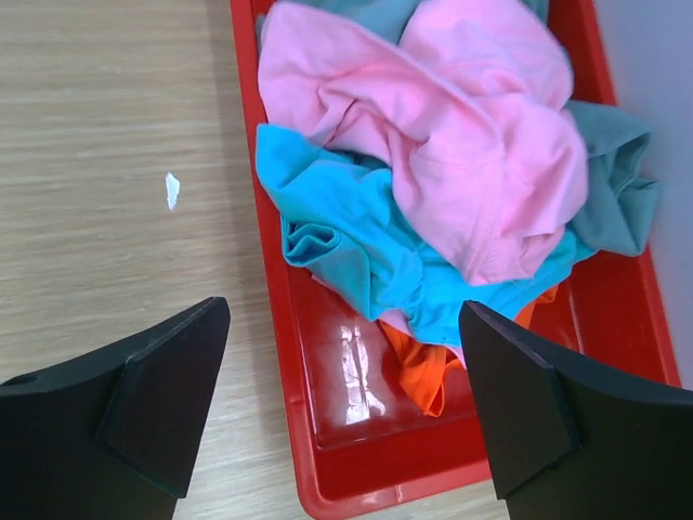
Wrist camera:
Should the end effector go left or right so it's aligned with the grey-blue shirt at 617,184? Right
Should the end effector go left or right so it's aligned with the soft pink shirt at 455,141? Right
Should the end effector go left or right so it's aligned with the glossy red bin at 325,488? Left
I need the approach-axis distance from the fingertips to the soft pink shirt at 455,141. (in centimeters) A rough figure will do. Around 12 cm
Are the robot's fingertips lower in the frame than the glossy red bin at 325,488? No
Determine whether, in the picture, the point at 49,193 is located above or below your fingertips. Above
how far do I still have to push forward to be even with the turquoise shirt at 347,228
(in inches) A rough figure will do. Around 4 in
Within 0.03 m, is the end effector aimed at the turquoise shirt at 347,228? No
